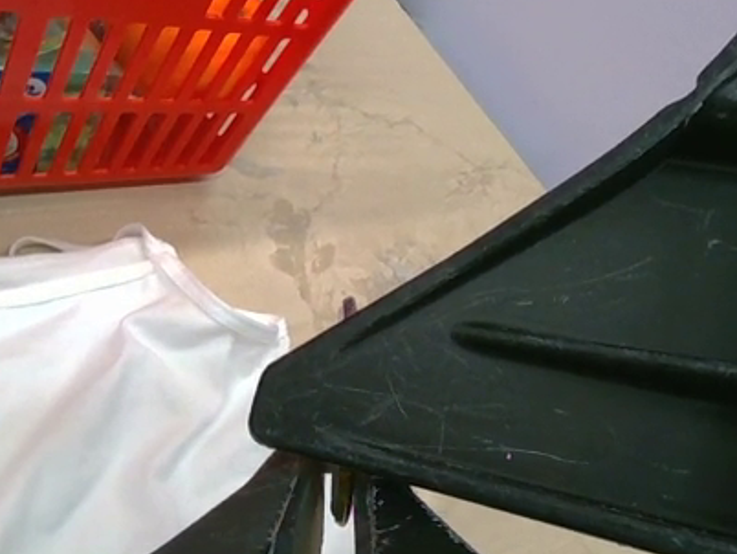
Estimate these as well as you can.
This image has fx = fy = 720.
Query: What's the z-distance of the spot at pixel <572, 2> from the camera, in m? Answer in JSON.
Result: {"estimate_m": 0.637}
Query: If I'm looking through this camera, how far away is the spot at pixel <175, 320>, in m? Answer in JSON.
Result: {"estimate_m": 0.314}
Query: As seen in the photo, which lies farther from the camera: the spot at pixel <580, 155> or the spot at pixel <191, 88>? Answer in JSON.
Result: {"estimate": "spot at pixel <580, 155>"}
